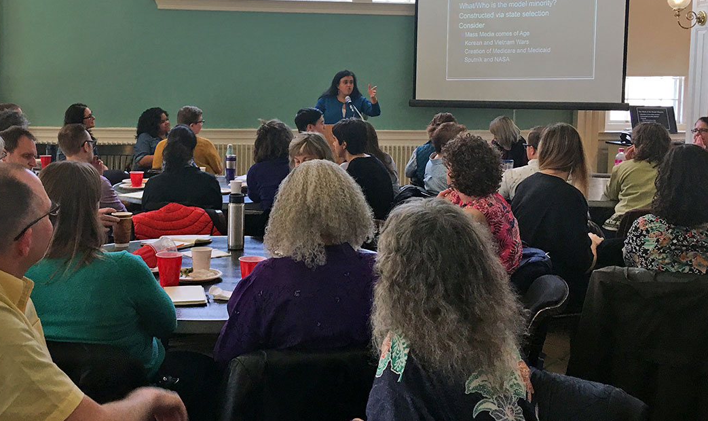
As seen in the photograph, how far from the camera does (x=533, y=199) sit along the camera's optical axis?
3476 millimetres

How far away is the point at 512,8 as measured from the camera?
25.8 ft

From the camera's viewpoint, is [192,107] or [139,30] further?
[139,30]

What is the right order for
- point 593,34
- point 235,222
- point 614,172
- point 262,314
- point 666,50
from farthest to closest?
point 666,50
point 593,34
point 614,172
point 235,222
point 262,314

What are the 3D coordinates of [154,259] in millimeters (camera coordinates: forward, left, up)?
(2754, 741, -183)

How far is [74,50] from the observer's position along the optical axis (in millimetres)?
7823

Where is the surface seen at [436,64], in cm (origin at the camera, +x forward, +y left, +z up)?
(814, -90, 159)

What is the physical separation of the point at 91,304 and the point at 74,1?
263 inches

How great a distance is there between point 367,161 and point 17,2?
17.3 feet

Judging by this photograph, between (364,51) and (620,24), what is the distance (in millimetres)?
2656

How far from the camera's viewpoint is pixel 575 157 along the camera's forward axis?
3642mm

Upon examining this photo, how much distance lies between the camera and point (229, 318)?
2063 mm

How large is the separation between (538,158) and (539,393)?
7.63ft

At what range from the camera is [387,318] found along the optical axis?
1.48 meters

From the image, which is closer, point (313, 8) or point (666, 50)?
point (313, 8)

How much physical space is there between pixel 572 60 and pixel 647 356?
581cm

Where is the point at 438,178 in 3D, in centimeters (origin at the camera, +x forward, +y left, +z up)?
(501, -56, 21)

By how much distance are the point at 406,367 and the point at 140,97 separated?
7.13 metres

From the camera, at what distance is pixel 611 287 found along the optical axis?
2540 millimetres

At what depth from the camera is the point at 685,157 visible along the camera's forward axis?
2.71 metres

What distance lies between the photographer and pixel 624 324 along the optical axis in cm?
254

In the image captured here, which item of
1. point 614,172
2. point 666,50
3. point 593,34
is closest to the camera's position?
point 614,172

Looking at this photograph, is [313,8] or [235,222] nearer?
[235,222]
